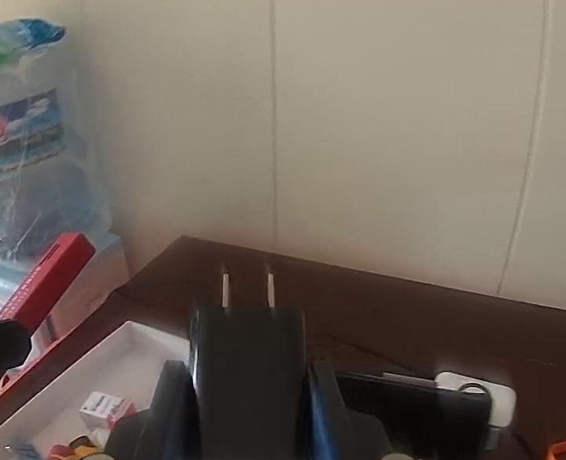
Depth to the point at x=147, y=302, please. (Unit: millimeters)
662 millimeters.
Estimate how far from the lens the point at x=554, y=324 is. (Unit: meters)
0.608 meters.
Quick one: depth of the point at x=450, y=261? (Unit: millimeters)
722 millimeters.
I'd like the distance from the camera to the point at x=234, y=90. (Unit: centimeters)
74.2 centimeters.
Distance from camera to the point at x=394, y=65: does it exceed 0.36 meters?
Yes.
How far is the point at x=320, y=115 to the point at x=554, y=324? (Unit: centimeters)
46.4 centimeters.
